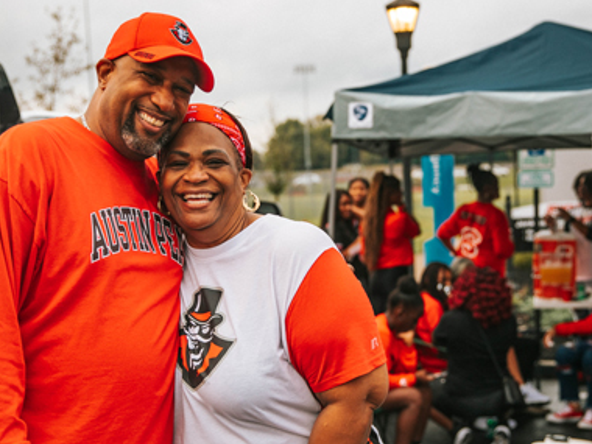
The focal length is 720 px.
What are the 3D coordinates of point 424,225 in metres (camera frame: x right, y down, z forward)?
(5.66, 0.14, 31.47)

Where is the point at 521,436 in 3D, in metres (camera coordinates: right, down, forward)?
(1.94, 1.86, 6.11)

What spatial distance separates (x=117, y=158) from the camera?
78.7 inches

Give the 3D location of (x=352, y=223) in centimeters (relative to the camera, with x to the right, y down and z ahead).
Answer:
(66, 2, 833)

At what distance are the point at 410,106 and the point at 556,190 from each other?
1750 cm

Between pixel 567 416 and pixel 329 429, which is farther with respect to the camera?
pixel 567 416

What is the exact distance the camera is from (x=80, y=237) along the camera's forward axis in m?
1.80

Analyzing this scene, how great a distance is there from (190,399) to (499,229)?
19.2 feet

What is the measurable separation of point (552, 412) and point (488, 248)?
67.2 inches

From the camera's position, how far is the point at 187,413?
1.87 m

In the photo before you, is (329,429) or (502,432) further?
(502,432)

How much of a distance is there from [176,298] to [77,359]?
1.03 feet

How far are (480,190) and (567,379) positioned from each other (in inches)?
82.1

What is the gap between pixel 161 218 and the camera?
202cm

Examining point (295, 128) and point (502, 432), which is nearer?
point (502, 432)

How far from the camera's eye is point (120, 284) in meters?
1.82

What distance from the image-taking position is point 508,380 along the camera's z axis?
5356mm

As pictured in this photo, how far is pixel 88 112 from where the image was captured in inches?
81.7

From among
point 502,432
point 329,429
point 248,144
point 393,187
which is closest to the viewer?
point 329,429

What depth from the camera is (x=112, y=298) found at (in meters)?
1.80

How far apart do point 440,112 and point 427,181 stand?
420 cm

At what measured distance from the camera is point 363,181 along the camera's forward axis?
319 inches

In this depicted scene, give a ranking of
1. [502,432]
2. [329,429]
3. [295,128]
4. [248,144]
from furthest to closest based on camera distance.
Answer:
1. [295,128]
2. [502,432]
3. [248,144]
4. [329,429]
